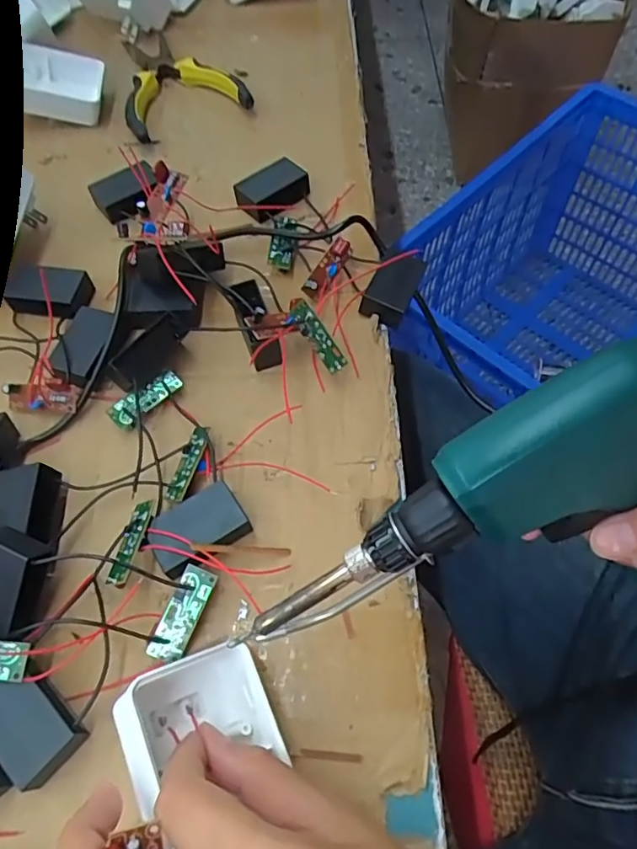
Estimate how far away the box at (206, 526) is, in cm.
29.4
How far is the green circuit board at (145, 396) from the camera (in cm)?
33.5
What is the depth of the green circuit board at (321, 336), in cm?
32.8
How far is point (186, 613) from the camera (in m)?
0.271
